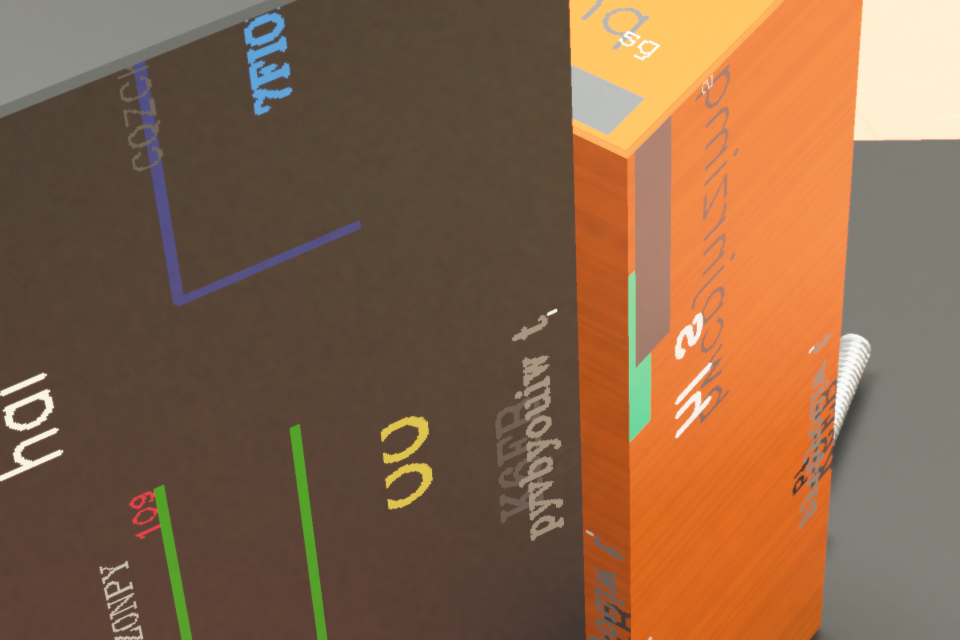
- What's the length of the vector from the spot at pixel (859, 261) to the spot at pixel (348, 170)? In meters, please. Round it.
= 0.40
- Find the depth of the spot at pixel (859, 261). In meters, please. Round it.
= 0.72
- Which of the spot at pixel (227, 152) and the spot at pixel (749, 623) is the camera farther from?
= spot at pixel (749, 623)
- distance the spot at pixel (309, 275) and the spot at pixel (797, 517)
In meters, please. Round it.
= 0.28
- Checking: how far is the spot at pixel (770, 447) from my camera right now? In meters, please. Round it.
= 0.57
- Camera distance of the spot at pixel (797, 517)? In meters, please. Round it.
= 0.60
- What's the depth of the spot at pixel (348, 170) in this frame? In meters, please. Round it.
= 0.33
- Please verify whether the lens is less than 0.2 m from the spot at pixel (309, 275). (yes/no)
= No.
